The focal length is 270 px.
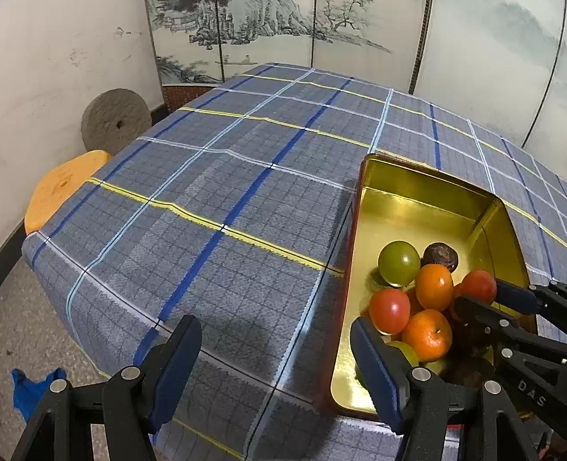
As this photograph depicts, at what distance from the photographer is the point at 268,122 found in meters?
0.391

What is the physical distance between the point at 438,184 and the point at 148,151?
378 millimetres

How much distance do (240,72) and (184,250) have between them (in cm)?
129.9

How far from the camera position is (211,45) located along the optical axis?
44.61 inches

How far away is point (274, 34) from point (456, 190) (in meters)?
1.166

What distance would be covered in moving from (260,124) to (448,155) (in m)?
0.309

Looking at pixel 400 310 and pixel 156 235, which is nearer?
pixel 400 310

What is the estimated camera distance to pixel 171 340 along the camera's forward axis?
0.087 meters

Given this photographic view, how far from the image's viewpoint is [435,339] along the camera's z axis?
151 millimetres

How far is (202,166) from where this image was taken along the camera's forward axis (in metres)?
0.312

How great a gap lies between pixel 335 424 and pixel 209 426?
8.6cm

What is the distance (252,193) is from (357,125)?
0.234 m

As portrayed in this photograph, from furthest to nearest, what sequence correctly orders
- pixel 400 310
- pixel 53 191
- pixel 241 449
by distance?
pixel 53 191 > pixel 400 310 > pixel 241 449

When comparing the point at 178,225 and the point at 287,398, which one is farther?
the point at 178,225

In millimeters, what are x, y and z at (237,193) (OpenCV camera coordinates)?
(-49, -40, 282)

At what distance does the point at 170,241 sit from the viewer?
238 mm

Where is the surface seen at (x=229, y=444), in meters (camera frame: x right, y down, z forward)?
(-0.034, 0.139, 0.131)

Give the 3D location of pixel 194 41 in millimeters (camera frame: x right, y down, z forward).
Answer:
(-468, -1044, 1132)

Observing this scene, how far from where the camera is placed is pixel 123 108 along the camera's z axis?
1.211m

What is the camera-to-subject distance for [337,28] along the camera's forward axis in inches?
33.22

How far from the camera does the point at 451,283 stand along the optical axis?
7.24 inches

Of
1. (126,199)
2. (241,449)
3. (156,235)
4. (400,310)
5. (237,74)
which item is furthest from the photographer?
(237,74)

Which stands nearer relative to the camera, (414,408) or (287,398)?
(414,408)
